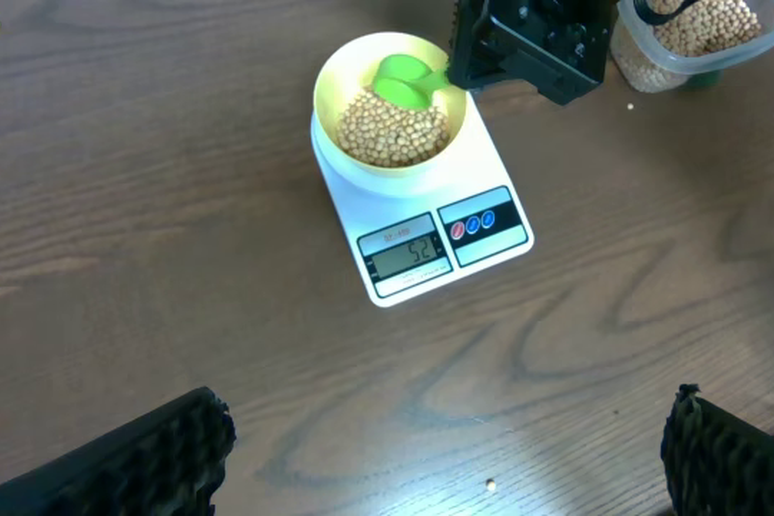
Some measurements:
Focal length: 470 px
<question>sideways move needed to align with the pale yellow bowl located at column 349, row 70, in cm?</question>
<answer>Left 8.4 centimeters</answer>
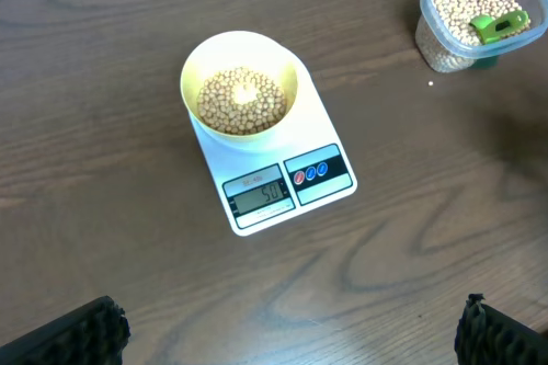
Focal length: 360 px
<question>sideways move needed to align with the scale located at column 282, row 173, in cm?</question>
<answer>Left 1.5 centimeters</answer>
